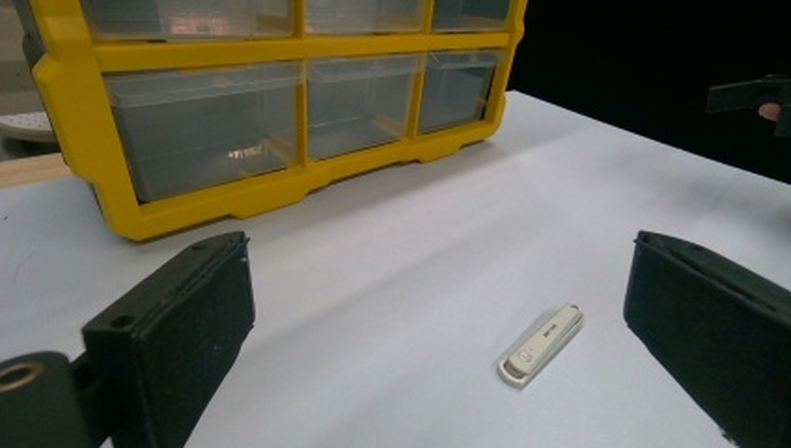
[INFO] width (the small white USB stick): 1.7 centimetres
